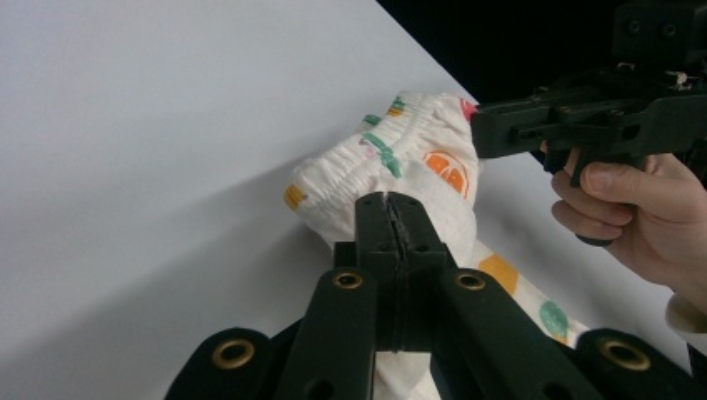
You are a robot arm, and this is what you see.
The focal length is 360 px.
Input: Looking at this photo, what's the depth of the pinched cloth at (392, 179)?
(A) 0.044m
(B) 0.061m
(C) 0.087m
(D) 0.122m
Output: (D) 0.122m
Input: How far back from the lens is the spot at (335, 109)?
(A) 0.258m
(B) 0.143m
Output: (A) 0.258m
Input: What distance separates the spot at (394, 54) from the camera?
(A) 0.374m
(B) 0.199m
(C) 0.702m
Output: (A) 0.374m
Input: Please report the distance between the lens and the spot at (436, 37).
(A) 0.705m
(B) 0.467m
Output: (B) 0.467m
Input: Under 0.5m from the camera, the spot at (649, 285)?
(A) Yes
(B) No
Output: (A) Yes
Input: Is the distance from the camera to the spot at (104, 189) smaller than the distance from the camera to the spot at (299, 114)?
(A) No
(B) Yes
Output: (B) Yes
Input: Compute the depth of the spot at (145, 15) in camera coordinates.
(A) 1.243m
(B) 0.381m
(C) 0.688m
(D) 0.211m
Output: (D) 0.211m
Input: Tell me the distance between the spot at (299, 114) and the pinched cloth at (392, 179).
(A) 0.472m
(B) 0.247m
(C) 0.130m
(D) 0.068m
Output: (C) 0.130m
